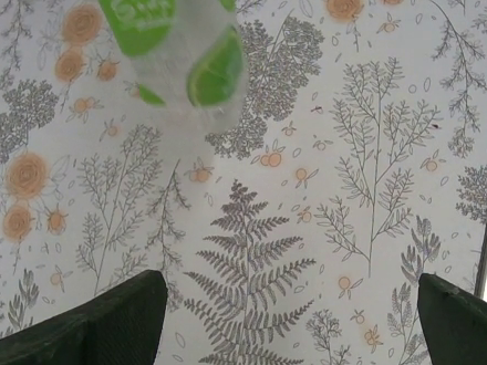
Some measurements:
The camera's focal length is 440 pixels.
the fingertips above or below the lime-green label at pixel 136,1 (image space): below
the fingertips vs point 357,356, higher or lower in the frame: higher
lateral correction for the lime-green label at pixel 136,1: left
